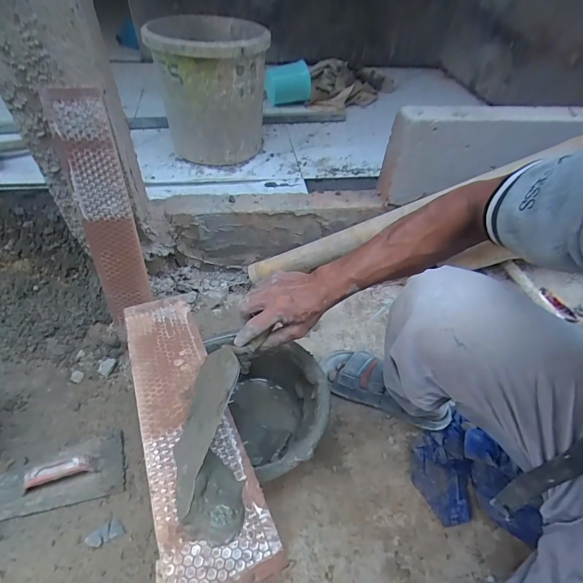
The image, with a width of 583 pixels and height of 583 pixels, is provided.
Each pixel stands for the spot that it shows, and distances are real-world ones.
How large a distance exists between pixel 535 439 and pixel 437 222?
25.4 cm

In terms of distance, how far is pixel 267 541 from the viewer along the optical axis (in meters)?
0.363

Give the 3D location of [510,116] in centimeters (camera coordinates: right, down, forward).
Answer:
(48.2, -38.4, 77.0)

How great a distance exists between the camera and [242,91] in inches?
34.32

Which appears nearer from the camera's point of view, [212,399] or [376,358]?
[212,399]

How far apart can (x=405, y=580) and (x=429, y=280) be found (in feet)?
1.635

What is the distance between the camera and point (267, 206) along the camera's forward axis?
819mm

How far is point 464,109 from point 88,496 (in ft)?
3.389

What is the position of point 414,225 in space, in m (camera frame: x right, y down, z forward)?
(0.155, -0.083, 0.441)

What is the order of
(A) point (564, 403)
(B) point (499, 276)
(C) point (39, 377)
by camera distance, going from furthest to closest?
(B) point (499, 276), (C) point (39, 377), (A) point (564, 403)

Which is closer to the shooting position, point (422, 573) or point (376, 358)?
point (422, 573)

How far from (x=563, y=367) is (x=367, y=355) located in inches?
17.51

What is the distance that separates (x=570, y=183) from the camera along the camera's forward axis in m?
0.276

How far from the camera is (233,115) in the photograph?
0.905m

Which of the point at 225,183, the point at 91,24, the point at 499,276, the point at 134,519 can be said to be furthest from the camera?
the point at 499,276

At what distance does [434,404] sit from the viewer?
38.9cm

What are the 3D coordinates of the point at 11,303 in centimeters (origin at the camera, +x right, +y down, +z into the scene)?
(-64.2, 2.7, 80.0)

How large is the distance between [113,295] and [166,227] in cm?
18.8

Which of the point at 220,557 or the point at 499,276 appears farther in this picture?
the point at 499,276

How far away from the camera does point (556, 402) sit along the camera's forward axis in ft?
1.070

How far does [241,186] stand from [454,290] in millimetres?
729

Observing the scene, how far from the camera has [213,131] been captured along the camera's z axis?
0.890m

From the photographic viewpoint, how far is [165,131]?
1.093 metres
